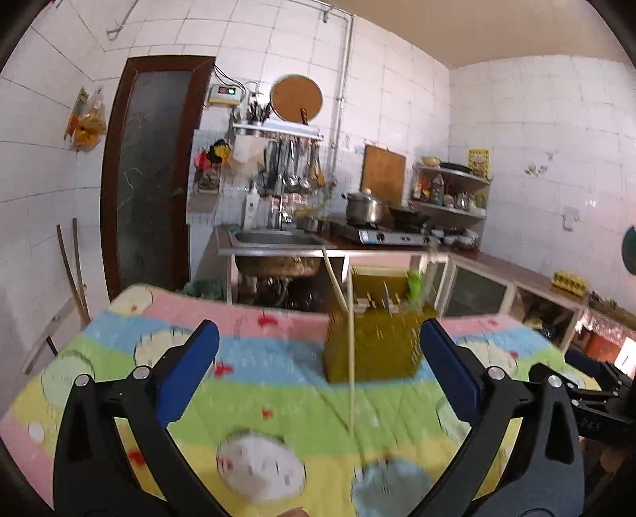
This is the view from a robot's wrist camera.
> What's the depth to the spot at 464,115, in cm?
Estimated at 190.7 centimetres.
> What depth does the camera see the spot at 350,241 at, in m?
About 1.433 metres from the camera.
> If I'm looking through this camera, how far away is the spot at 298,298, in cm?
159.2 centimetres.
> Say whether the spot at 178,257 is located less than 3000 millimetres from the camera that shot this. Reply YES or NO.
YES
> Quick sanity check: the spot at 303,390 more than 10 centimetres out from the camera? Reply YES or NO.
YES
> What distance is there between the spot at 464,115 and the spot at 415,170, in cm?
~92.8 centimetres
